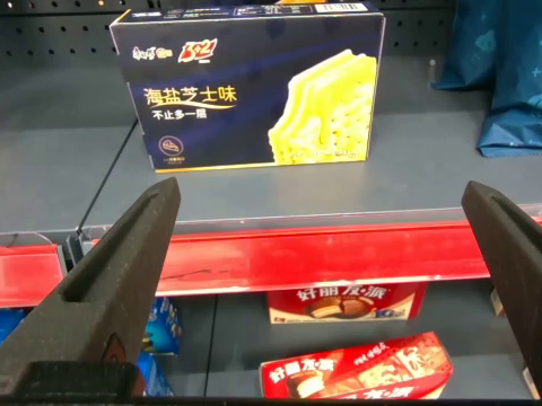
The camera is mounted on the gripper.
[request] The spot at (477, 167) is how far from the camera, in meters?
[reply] About 0.266 metres
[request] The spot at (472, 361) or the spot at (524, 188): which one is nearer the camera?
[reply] The spot at (524, 188)
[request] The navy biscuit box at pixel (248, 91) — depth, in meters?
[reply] About 0.257 metres
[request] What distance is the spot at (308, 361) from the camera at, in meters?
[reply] About 0.476 metres
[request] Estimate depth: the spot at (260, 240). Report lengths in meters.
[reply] About 0.237 metres
